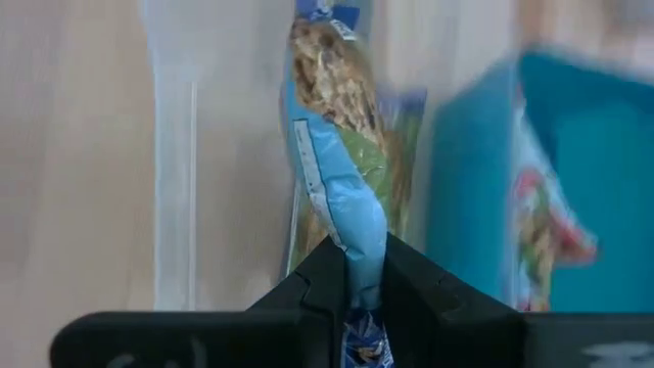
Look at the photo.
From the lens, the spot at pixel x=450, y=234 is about 7.0 in away.
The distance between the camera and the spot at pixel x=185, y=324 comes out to 1.4 in.
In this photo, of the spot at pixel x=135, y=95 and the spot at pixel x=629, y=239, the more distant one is the spot at pixel x=629, y=239.
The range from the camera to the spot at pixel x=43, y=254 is 5.9 in.
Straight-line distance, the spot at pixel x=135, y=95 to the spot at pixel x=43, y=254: 3.3 in.
